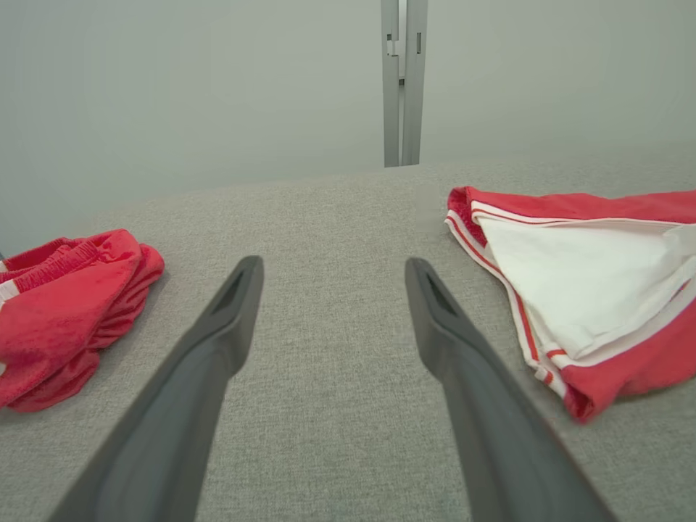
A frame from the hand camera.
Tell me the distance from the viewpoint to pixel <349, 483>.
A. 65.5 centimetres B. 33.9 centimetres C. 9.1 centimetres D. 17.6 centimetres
D. 17.6 centimetres

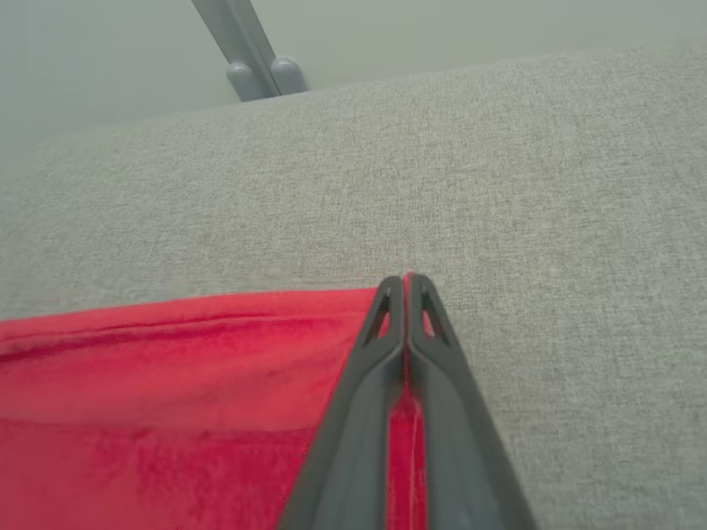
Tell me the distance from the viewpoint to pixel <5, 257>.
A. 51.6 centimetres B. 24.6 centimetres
B. 24.6 centimetres

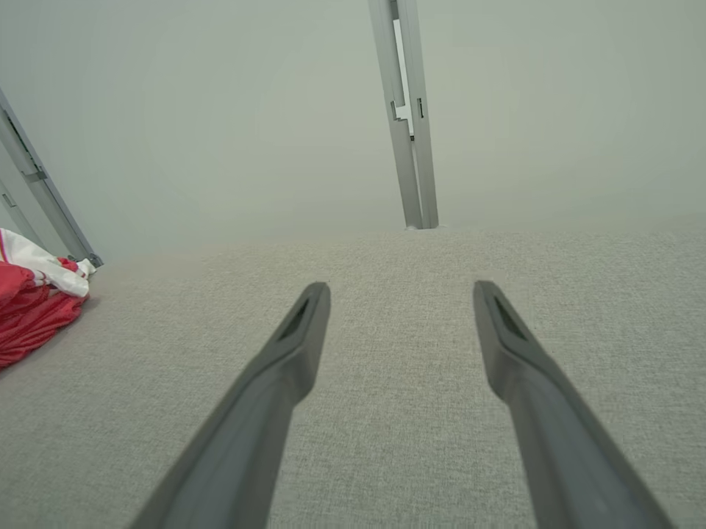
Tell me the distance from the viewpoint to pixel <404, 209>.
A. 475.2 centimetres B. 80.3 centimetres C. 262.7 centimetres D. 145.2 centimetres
B. 80.3 centimetres

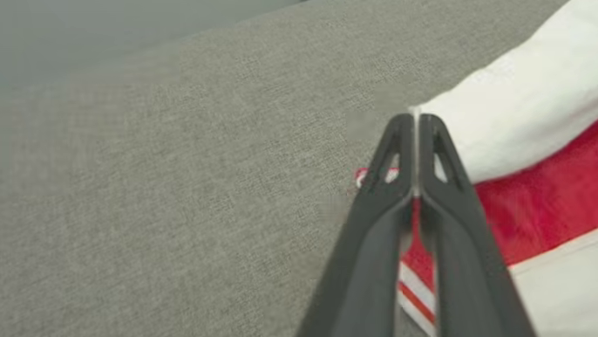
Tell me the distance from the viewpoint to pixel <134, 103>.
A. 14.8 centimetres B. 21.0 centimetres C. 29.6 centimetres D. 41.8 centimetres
C. 29.6 centimetres

